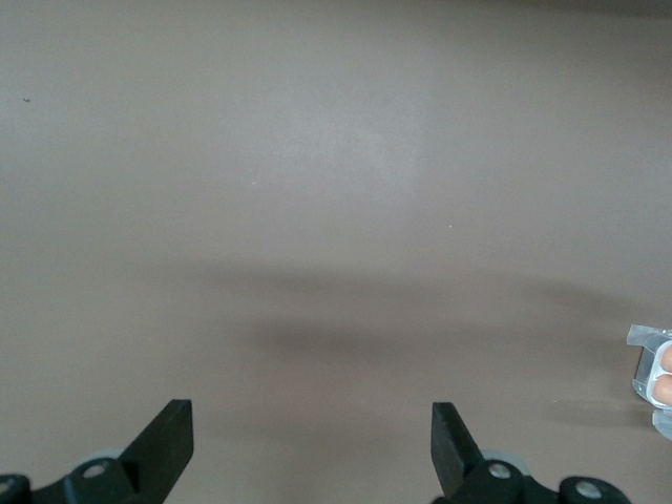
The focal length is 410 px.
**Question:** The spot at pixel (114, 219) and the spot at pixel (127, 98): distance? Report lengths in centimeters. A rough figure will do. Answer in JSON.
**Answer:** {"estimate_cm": 16}

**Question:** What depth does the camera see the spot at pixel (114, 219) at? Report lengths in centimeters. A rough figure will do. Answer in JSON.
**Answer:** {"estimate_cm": 55}

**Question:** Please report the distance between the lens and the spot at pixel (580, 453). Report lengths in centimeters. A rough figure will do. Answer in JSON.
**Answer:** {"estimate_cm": 61}

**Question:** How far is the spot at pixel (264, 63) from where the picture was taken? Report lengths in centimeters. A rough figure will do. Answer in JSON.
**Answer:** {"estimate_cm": 53}

